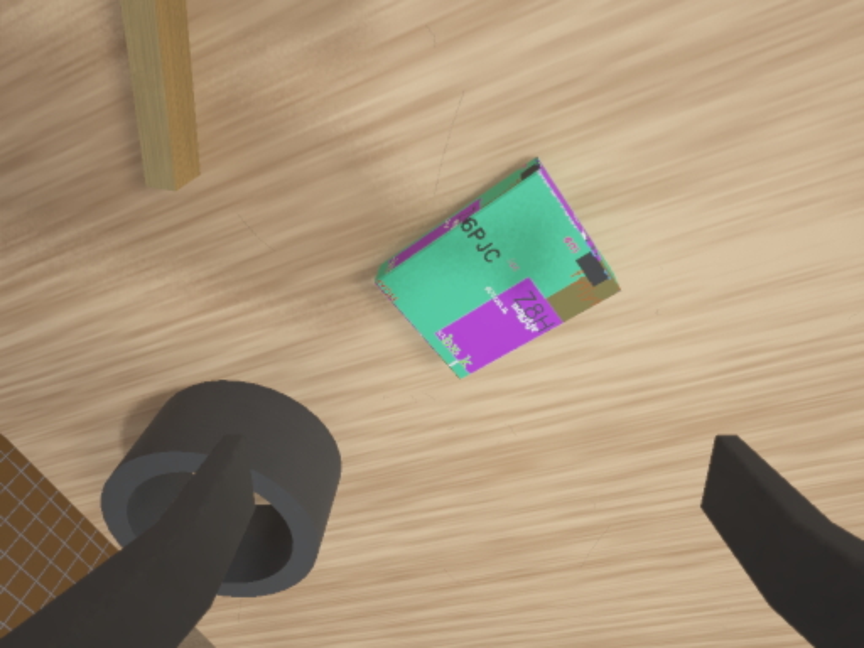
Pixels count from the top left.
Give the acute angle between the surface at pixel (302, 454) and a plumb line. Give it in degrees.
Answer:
0
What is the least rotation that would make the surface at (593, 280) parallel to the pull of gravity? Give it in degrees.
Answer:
90
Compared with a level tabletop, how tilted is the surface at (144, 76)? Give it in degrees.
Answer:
0
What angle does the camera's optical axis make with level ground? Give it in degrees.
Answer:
58
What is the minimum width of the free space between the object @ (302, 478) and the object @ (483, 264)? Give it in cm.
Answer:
8.0
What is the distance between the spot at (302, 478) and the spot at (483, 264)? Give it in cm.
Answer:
12.5
